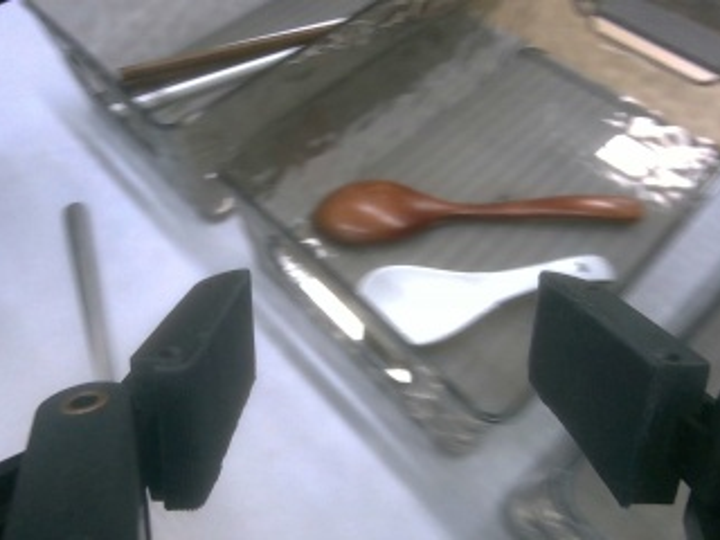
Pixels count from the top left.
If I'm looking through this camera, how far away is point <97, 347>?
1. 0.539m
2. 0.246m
2
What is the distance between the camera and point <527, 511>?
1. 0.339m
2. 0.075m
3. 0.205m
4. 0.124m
3
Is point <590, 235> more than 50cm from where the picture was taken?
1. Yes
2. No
2
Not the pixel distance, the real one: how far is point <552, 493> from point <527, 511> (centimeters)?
1.4cm
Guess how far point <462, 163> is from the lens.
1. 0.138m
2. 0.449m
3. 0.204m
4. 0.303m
4
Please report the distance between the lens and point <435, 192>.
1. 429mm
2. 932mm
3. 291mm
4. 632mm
3
